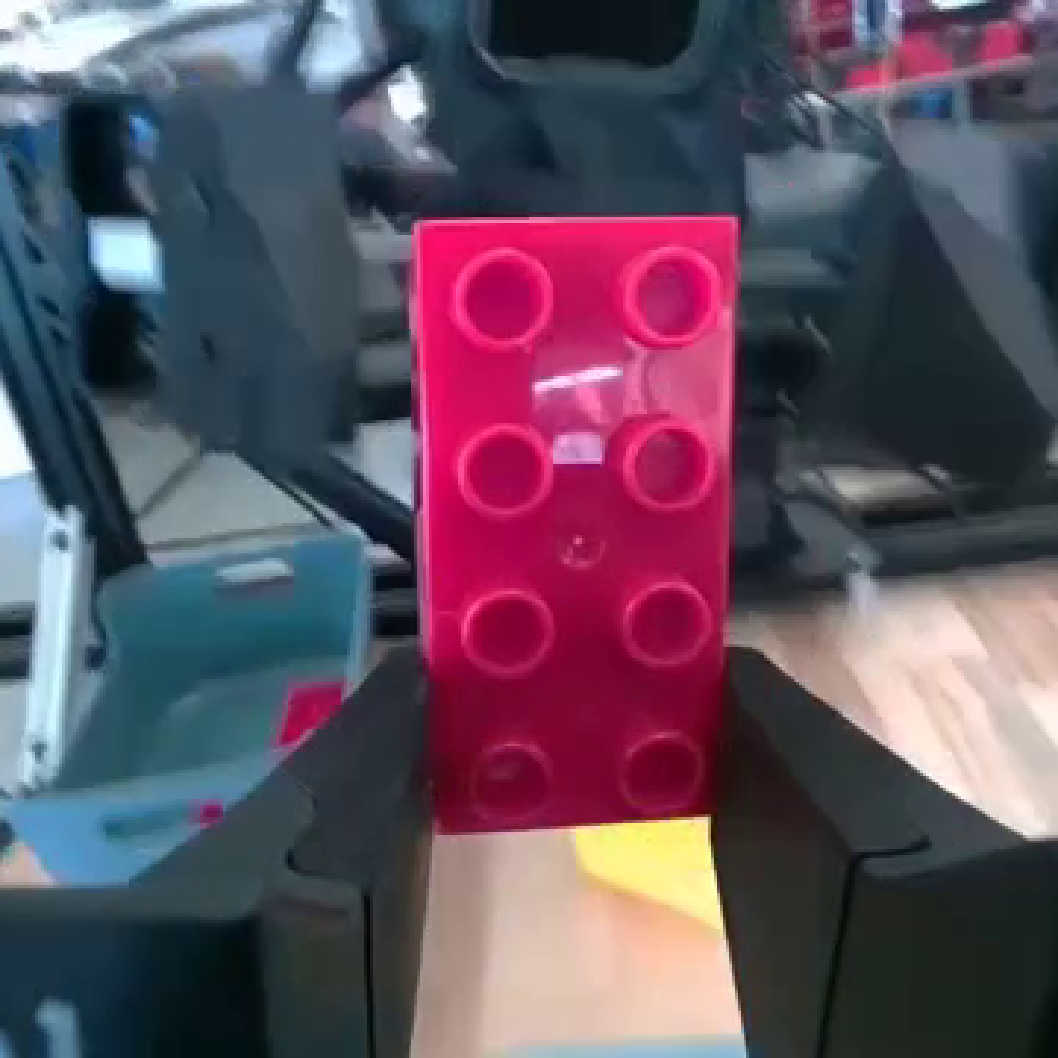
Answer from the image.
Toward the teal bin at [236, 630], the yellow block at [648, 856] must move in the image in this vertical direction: up.
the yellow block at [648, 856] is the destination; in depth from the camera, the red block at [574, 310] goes farther
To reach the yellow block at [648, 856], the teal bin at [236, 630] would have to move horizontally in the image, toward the right.
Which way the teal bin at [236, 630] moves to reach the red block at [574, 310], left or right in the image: right.
